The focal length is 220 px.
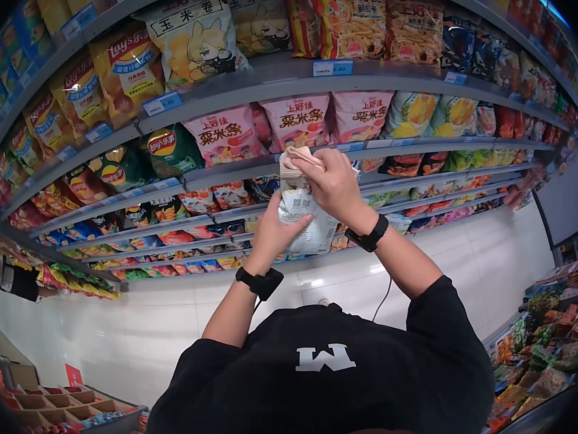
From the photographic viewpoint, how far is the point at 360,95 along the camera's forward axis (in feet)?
1.351

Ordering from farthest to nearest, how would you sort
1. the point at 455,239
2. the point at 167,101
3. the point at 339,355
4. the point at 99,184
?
the point at 455,239, the point at 99,184, the point at 167,101, the point at 339,355

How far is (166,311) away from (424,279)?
1.805 metres

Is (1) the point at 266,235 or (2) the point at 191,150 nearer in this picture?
(1) the point at 266,235

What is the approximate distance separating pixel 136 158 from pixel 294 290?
4.539 feet

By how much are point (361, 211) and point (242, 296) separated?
0.868 ft

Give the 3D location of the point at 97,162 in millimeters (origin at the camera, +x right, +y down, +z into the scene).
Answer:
(-507, -143, 410)

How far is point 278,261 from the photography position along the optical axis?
137.6cm

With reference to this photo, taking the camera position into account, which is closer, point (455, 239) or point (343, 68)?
point (343, 68)

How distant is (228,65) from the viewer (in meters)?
0.318

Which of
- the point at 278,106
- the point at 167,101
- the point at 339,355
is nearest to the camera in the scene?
the point at 339,355

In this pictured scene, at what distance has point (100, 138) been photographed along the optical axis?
1.123 feet

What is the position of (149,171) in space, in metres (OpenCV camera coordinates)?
(-0.416, -0.137, 0.559)

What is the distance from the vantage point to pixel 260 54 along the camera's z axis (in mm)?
397

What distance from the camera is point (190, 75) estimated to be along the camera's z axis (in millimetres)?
296

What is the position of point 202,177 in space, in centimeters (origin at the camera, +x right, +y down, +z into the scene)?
(-24.8, -11.4, 59.3)

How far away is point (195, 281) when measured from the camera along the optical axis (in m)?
1.453

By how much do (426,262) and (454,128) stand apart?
1.458 ft

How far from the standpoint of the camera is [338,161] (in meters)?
0.363

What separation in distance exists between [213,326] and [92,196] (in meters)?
0.565

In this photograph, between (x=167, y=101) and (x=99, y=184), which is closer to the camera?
(x=167, y=101)

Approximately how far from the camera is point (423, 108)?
0.450m

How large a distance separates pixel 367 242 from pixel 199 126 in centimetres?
42.0
